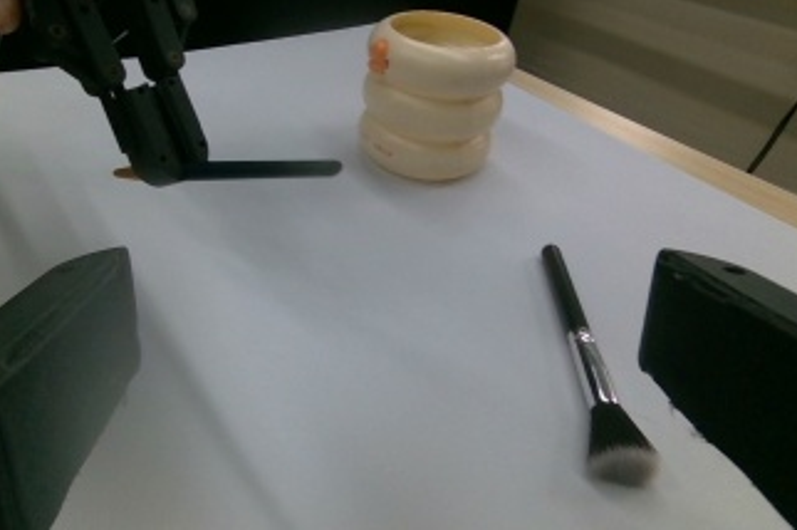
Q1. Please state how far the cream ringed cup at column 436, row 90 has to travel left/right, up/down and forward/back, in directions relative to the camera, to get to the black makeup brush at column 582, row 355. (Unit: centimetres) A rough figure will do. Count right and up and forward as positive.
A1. (6, -15, -9)

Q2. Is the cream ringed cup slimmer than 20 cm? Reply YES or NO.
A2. YES

